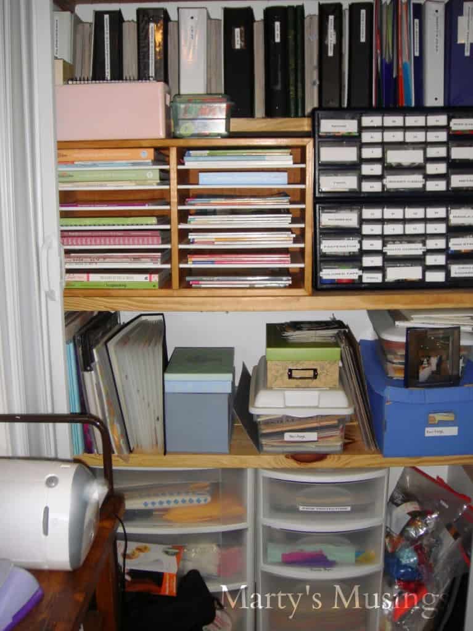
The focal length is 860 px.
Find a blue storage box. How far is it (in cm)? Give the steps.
Position in the image: (199, 400)
Endpoints: (195, 453), (201, 348)
Size in the image = √((201 - 195)² + (453 - 348)²) = 105 px
True size ≈ 27.9 cm
Distance from the camera = focal length × true size / size in the image = 860 × 27.9 / 105 = 228.5 cm
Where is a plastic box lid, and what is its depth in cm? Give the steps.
Position in the image: (297, 396)
Endpoints: (250, 391), (353, 406)
Size in the image = √((353 - 250)² + (406 - 391)²) = 104 px
True size ≈ 27.4 cm
Distance from the camera = focal length × true size / size in the image = 860 × 27.4 / 104 = 226.6 cm
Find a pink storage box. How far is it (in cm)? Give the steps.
Position in the image: (113, 110)
Endpoints: (57, 113), (169, 109)
Size in the image = √((169 - 57)² + (113 - 109)²) = 112 px
True size ≈ 28.1 cm
Distance from the camera = focal length × true size / size in the image = 860 × 28.1 / 112 = 215.8 cm
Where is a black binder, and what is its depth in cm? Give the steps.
Position in the image: (240, 59)
Endpoints: (237, 7), (242, 116)
Size in the image = √((242 - 237)² + (116 - 7)²) = 109 px
True size ≈ 28.9 cm
Distance from the camera = focal length × true size / size in the image = 860 × 28.9 / 109 = 228.0 cm
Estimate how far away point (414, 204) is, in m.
2.205
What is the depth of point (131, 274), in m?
2.241
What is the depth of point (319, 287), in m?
2.255
